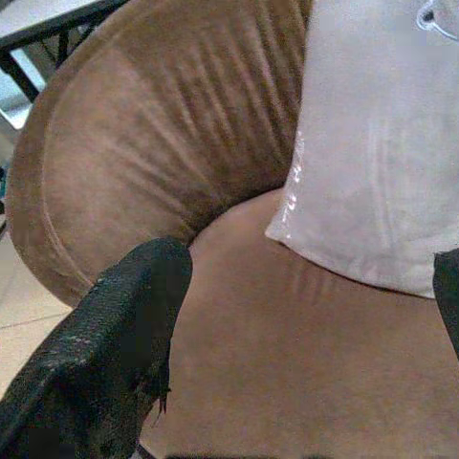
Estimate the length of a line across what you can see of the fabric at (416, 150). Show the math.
Real size ~ 31.0 cm
Edge pixels: (388, 288), (441, 33)
Size in pixels = sqrt((441 - 388)**2 + (288 - 33)**2) = 260 px
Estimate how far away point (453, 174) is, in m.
0.426
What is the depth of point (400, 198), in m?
0.453
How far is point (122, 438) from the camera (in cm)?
7.0
